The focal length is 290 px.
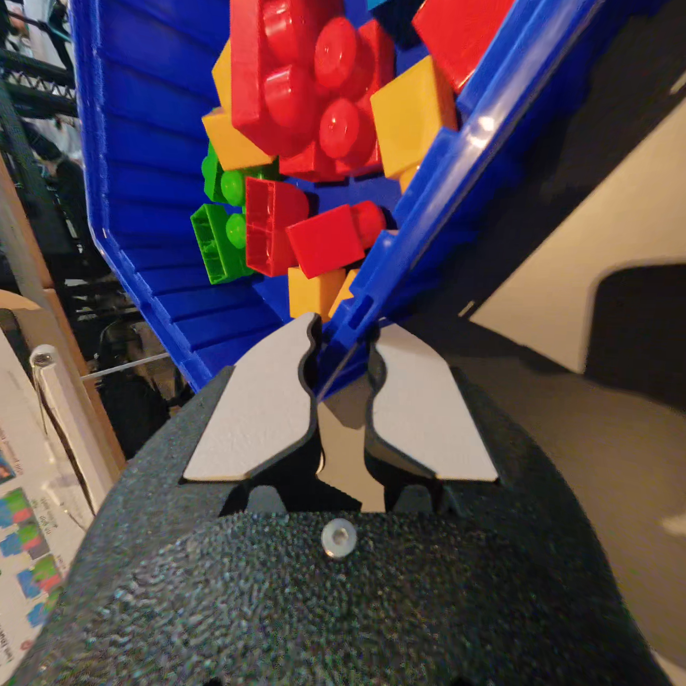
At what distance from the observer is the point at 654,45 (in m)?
0.11

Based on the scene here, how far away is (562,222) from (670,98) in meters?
0.05

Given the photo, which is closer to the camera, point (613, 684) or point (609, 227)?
point (613, 684)

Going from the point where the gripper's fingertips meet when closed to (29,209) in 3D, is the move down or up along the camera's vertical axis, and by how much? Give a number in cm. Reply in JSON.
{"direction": "up", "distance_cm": 54.4}

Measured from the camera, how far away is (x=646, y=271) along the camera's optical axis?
12.7cm

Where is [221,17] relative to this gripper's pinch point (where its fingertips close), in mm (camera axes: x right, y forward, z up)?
(-88, 68, 227)

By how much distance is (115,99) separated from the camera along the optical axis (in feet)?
0.68

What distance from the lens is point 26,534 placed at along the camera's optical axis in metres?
0.24

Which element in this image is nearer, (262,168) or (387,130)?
(387,130)

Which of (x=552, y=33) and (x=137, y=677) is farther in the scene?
(x=552, y=33)

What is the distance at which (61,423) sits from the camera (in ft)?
0.84

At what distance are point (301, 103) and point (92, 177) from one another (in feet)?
0.64

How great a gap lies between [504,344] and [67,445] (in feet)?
1.23

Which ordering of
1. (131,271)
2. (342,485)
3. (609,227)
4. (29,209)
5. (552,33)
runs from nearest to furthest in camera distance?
(552,33) → (609,227) → (131,271) → (342,485) → (29,209)

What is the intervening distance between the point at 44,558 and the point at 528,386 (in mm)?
408

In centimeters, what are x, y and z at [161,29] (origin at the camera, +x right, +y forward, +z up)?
(-12.4, 19.7, 21.5)

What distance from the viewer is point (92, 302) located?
170.3 cm

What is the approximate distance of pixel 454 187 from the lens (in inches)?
3.02

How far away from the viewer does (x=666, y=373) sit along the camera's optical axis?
13.2 cm

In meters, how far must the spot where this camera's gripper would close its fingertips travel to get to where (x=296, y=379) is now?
0.06

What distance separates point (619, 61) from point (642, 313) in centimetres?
10.5

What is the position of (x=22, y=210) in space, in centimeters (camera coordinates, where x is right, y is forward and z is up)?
(-123.5, 111.0, 51.2)

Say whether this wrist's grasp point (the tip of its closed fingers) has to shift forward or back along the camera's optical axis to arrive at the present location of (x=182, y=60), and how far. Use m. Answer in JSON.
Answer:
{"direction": "forward", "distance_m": 0.071}

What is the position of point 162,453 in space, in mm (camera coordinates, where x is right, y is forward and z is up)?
(-42, 66, -26)

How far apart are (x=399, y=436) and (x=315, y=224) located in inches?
5.22

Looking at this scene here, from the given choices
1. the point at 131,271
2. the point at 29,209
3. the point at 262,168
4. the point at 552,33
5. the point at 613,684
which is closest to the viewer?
the point at 613,684

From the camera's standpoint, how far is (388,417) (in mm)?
76
